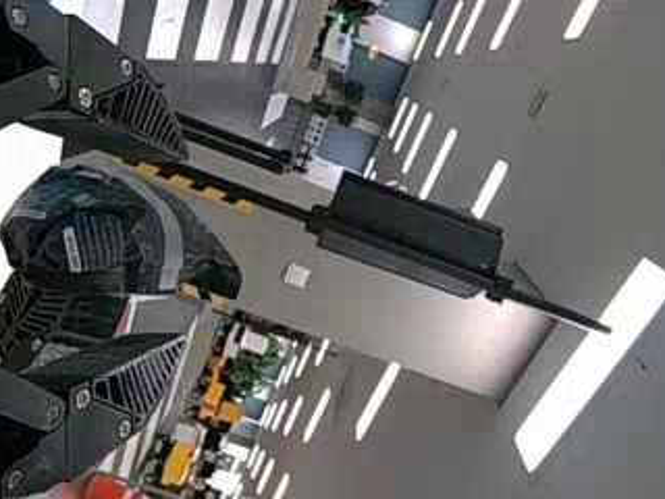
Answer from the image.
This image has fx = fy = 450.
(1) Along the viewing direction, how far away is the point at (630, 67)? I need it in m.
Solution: About 2.75m
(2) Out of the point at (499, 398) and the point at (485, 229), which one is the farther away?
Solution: The point at (499, 398)
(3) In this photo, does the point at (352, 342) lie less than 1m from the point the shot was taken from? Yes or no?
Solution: No
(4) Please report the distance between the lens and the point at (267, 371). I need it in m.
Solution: About 9.28m
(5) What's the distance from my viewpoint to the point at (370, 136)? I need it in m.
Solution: About 10.40m
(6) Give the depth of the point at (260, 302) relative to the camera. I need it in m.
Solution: About 2.62m
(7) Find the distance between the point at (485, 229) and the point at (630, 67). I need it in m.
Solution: About 1.90m
